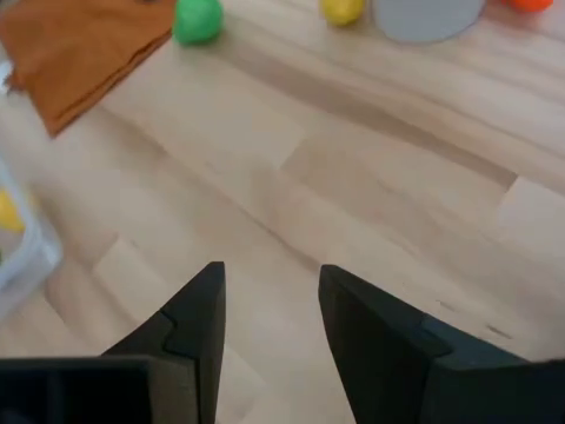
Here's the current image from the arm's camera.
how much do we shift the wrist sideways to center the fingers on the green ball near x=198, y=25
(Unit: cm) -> 4.3 left
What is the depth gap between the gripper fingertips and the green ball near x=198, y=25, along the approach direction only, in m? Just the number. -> 0.337
